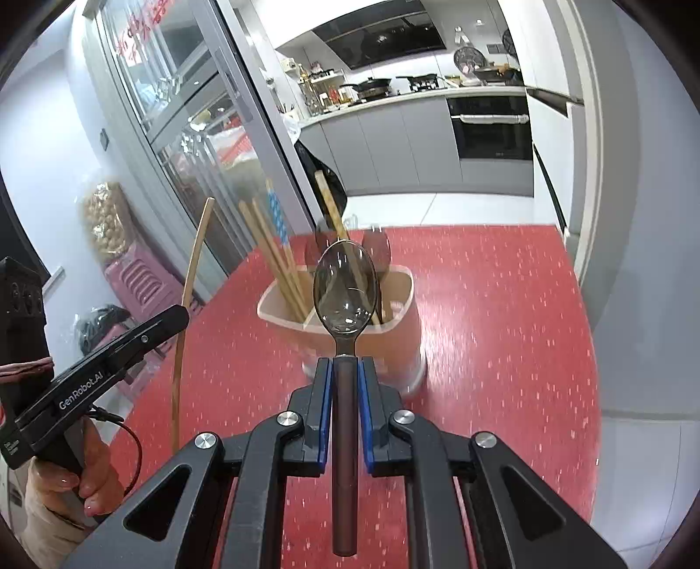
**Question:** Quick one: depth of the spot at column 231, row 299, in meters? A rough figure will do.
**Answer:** 0.58

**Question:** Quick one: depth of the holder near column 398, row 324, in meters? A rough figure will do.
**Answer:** 0.20

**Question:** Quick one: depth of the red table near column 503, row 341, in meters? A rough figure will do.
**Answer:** 0.29

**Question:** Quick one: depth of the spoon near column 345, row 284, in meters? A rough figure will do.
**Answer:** 0.13

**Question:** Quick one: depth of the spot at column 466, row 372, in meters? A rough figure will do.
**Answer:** 0.28

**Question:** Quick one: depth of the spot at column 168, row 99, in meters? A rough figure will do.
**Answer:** 0.54

